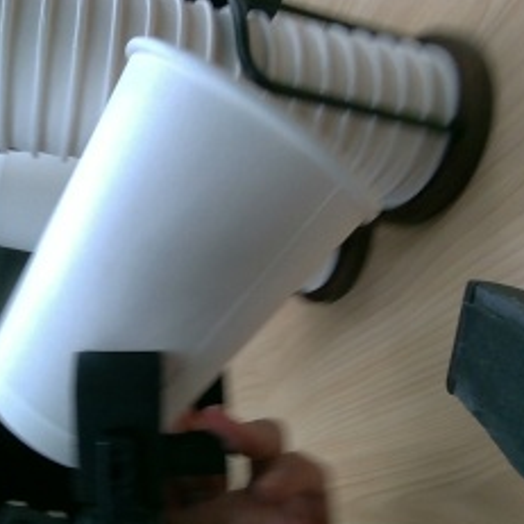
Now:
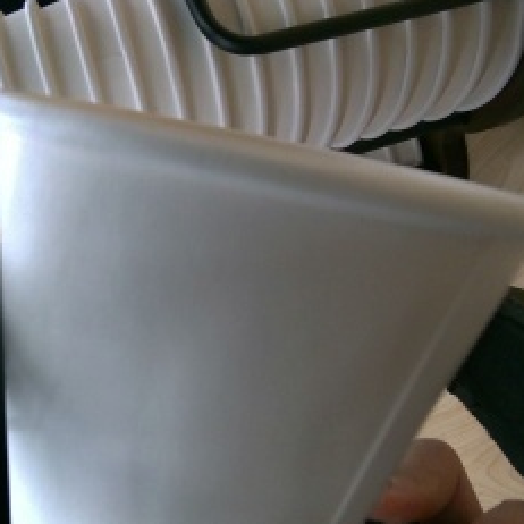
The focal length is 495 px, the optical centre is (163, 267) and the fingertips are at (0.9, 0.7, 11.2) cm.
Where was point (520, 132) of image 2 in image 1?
[414, 237]
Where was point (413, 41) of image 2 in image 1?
[370, 138]
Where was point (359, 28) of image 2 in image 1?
[341, 108]
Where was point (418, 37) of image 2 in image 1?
[374, 136]
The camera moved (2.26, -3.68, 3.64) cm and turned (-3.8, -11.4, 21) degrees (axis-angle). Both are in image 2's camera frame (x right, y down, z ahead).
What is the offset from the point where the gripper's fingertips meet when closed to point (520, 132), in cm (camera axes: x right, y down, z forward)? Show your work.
Same point in image 1: (414, 237)
Lens distortion: small
Without the rotation = (414, 237) rotated by (3.8, 11.4, -21) degrees = (516, 78)
Shift in y = 78 - 132 = -54 px
Pixels from centre = 78 - 267 = -189 px
Depth = (focal length * move down - pixels from centre * move ahead) / shift = (495 * (-3.68) - (-189) * 3.64) / (-54) = (-1821.6 - (-687.96)) / (-54) = -1133.64 / (-54) = 21.0 cm
Right of the camera ≈ 15.3 cm
Down from the camera ≈ -5.8 cm
Offset = (right, down, depth) - fingertips = (15.3, -5.8, 21.0) - (0.9, 0.7, 11.2) = (14.4, -6.5, 9.8) cm
Between the fingers? no
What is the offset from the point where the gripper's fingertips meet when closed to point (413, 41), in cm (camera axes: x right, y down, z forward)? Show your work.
Same point in image 1: (370, 138)
Lens distortion: small
Without the rotation = (370, 138) rotated by (3.8, 11.4, -21) degrees = (425, -7)
Shift in y = -7 - 41 = -48 px
Pixels from centre = -7 - 267 = -274 px
Depth = (focal length * move down - pixels from centre * move ahead) / shift = (495 * (-3.68) - (-274) * 3.64) / (-48) = (-1821.6 - (-997.36)) / (-48) = -824.24 / (-48) = 17.2 cm
Right of the camera = (x - centre x) * depth / focal length = (413 - 163) * 17.2 / 495 = 8.7 cm
Down from the camera = (y - centre y) * depth / focal length = (41 - 267) * 17.2 / 495 = -7.9 cm
Offset = (right, down, depth) - fingertips = (8.7, -7.9, 17.2) - (0.9, 0.7, 11.2) = (7.8, -8.6, 6.0) cm
Between the fingers? no
